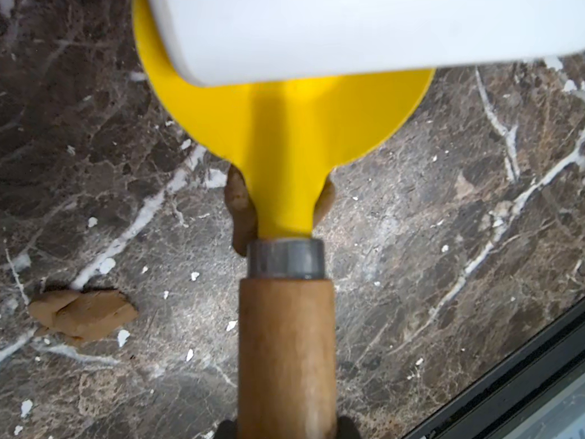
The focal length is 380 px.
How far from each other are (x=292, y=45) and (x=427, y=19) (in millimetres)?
23

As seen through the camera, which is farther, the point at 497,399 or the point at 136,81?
the point at 497,399

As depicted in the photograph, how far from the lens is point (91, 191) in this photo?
168 millimetres

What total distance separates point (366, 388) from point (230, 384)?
8.7 cm

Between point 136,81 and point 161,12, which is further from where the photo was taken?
point 136,81

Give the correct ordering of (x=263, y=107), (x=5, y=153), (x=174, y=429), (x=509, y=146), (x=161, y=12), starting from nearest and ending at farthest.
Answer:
(x=161, y=12) → (x=263, y=107) → (x=5, y=153) → (x=174, y=429) → (x=509, y=146)

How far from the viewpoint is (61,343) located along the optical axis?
0.582ft

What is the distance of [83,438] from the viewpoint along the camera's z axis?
0.190 meters

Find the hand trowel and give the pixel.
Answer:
[284,354]

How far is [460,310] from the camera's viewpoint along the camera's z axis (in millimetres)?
250

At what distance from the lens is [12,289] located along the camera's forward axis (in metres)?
0.166

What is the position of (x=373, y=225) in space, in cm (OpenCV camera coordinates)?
(4.5, 0.3, 21.7)

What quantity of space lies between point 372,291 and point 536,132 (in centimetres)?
13.7

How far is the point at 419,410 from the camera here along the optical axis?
0.258 meters

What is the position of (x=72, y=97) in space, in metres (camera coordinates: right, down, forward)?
(-0.095, -0.049, 0.158)

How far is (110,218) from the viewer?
0.568 ft

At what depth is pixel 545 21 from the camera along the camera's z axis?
67 millimetres

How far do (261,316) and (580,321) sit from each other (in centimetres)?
31.0
